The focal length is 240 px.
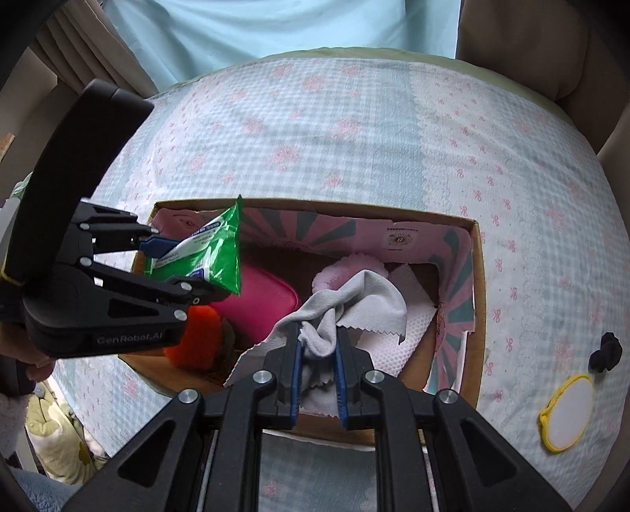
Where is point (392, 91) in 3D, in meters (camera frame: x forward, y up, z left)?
(0.331, 0.316, -0.139)

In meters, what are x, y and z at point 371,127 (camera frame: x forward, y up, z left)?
(0.313, 0.212, -0.086)

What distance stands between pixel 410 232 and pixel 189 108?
0.600 m

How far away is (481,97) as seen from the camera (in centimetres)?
29.6

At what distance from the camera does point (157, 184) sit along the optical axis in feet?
1.240

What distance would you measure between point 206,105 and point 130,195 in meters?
0.268

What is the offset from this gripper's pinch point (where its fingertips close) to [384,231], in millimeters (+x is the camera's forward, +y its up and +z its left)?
(60, 67, -55)

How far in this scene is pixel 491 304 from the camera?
0.218 meters

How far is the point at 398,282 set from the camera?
240 millimetres

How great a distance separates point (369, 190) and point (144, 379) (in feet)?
1.056

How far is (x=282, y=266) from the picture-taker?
27.0 centimetres

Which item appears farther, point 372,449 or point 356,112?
point 356,112

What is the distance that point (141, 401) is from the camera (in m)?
0.253

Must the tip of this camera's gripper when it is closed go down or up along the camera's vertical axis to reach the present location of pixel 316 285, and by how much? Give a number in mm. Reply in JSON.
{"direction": "up", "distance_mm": 22}

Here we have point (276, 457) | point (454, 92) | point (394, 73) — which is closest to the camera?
point (276, 457)

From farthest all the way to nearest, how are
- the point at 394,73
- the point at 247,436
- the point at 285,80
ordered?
the point at 285,80 → the point at 394,73 → the point at 247,436

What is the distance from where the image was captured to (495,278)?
0.224 metres

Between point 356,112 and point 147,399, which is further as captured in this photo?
point 356,112

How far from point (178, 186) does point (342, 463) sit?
47.1 centimetres

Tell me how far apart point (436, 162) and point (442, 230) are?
0.554ft

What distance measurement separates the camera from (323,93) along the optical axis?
0.357 m

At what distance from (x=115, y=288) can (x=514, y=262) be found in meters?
0.366

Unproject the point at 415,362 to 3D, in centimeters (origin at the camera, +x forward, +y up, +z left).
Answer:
(21.3, -9.3, -10.0)

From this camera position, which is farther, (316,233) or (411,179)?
(411,179)

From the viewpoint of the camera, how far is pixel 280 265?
0.889 ft

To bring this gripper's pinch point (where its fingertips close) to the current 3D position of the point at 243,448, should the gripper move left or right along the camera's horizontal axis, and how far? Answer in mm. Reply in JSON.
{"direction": "left", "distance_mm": 18}

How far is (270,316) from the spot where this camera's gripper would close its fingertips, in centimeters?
9.9
